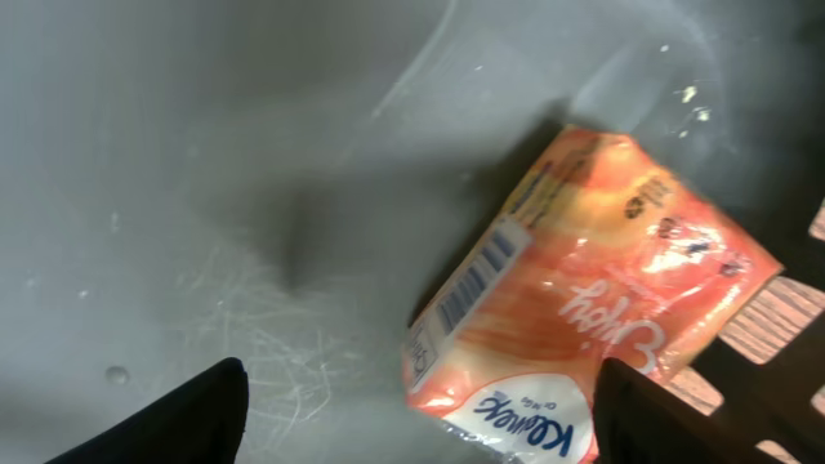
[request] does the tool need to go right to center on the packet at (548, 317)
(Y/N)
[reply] Y
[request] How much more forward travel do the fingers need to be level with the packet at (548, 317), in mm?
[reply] The forward distance from the fingertips along the tool axis to the packet at (548, 317) is 12mm.
